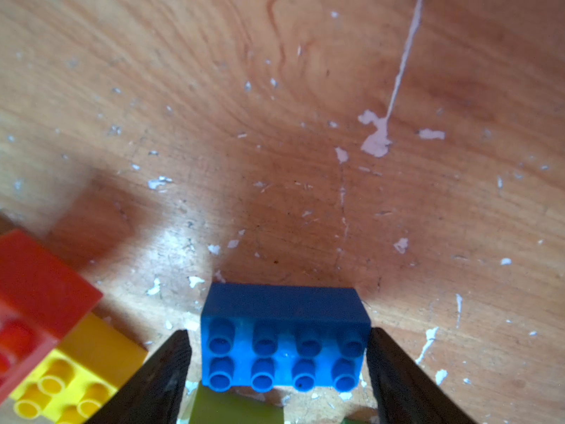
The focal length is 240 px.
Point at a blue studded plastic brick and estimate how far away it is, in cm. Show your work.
Position in the image: (281, 336)
Opposite edges: (201, 337), (367, 339)
Span in the image = sqrt((367 - 201)^2 + (339 - 337)^2) = 166 px
Real span: about 6.2 cm
Depth = focal length * real span / span in the image = 240 * 6.2 / 166 = 9.0 cm
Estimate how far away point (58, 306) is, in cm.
6.9
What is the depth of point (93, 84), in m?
0.08
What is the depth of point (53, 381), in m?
0.09
